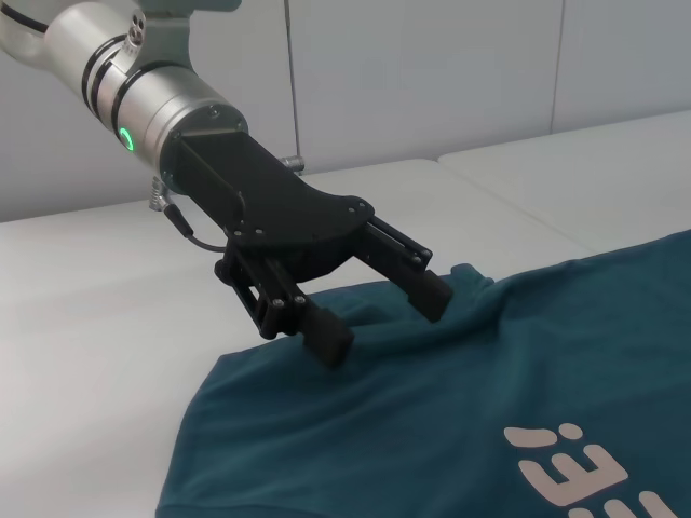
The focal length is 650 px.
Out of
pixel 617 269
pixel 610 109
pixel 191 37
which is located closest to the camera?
pixel 617 269

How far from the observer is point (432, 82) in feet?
2.915

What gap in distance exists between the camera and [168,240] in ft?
2.273

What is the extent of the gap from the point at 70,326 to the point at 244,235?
0.294 m

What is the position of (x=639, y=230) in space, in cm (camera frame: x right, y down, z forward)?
(28.6, -3.1, 65.7)

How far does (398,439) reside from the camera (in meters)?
0.392

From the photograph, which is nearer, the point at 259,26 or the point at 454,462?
the point at 454,462

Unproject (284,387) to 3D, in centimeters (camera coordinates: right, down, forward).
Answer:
(-4.5, 8.5, 44.0)

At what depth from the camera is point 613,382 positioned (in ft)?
1.423

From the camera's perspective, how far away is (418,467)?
1.217 feet

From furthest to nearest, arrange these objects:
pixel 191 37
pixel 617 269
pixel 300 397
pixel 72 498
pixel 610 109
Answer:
pixel 610 109, pixel 191 37, pixel 617 269, pixel 300 397, pixel 72 498

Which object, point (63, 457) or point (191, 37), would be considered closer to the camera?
point (63, 457)

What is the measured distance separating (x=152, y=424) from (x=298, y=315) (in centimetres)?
18.1

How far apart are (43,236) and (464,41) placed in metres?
0.576

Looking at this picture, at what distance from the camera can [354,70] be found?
84.8 centimetres

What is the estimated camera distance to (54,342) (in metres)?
0.519

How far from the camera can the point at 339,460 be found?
0.380 metres

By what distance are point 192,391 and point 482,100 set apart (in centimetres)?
63.6

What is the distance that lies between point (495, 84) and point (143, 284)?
1.871 feet

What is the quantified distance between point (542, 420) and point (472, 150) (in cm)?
58.2

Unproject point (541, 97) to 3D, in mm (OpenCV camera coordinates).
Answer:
(274, -238, 951)

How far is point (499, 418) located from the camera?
402 mm

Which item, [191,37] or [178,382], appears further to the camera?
[191,37]
